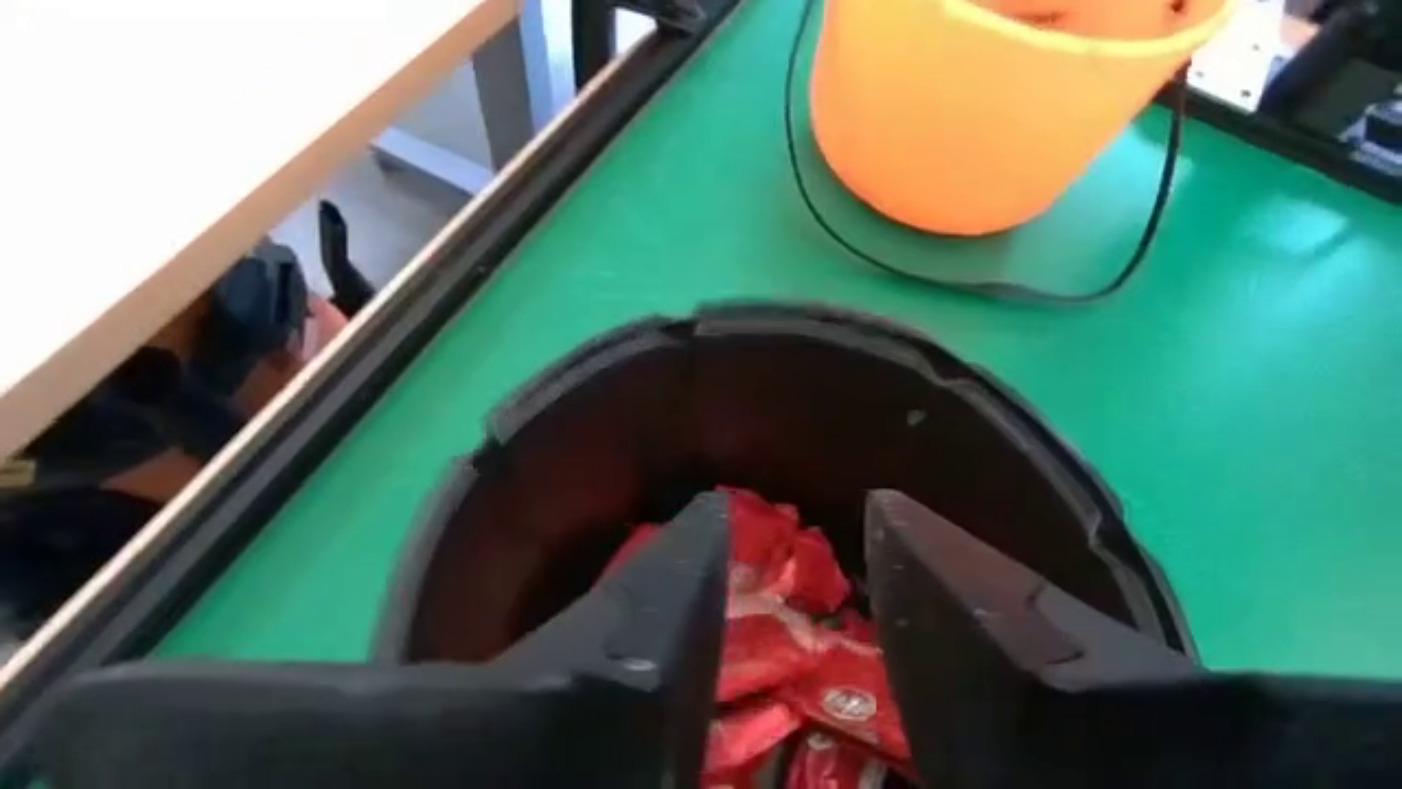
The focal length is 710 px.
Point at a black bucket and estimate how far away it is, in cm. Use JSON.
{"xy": [791, 402], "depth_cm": 21.9}
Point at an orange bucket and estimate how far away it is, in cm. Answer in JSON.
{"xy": [975, 101], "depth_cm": 29.2}
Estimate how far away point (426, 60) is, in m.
0.381
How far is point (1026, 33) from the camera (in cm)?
25.9
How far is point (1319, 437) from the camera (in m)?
0.358
